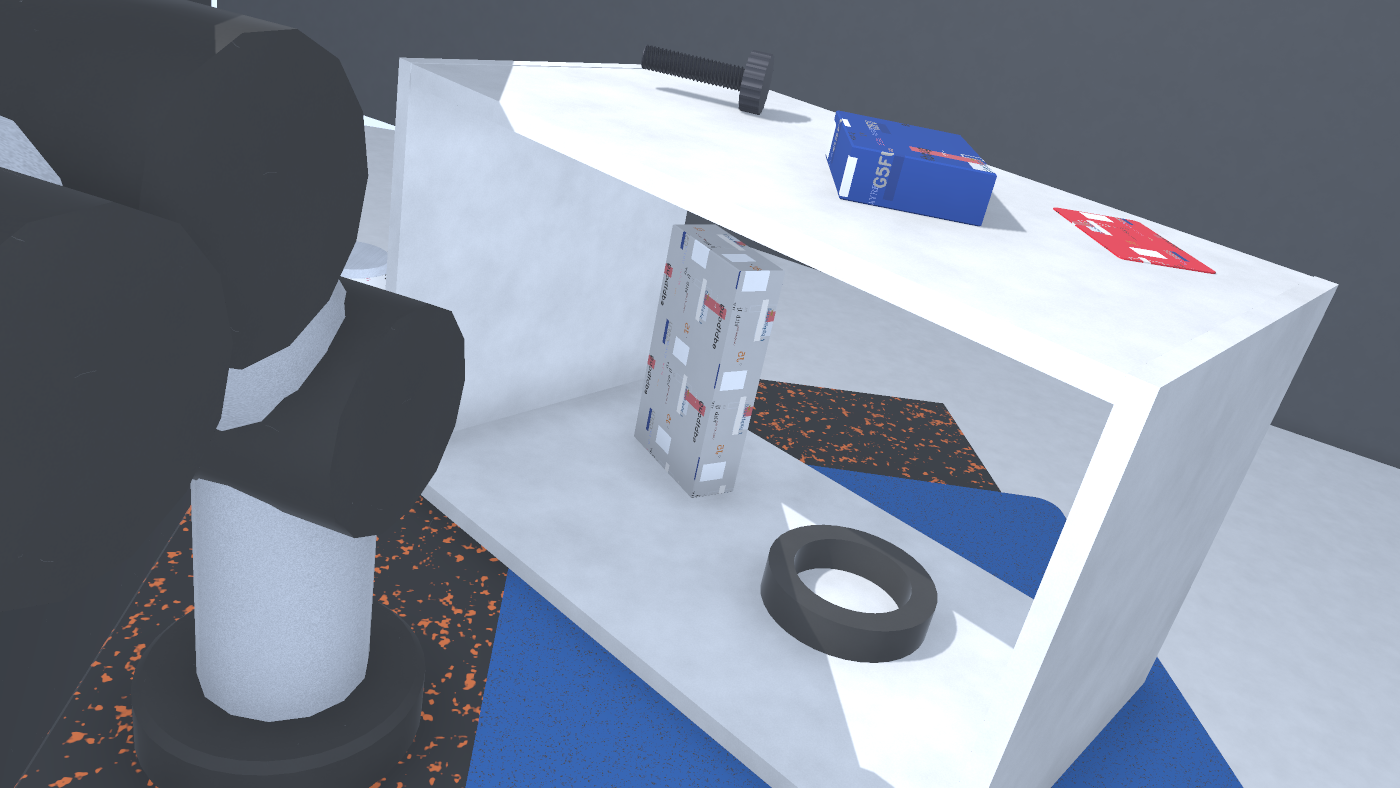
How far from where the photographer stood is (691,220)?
434.0 centimetres

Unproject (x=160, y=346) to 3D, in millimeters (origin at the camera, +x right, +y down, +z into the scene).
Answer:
(-136, -12, 261)

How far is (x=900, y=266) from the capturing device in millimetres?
428

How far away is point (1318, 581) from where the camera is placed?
263.7cm

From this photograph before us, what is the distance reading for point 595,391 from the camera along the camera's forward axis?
86.3 centimetres

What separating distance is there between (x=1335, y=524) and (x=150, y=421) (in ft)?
10.983

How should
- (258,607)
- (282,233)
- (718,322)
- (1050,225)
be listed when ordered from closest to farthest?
(282,233), (258,607), (1050,225), (718,322)

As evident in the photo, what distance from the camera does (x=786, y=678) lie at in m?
0.589

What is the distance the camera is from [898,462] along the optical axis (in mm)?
881

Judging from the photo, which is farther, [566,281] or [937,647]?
[566,281]

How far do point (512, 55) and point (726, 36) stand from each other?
1033mm

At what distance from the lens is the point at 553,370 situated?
2.671ft

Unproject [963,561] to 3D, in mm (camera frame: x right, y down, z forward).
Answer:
(188, 119, 736)

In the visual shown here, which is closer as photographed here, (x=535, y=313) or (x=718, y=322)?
(x=718, y=322)

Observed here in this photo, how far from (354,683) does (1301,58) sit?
3.578 meters

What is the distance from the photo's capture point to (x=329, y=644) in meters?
0.460

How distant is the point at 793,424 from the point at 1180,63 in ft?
10.020
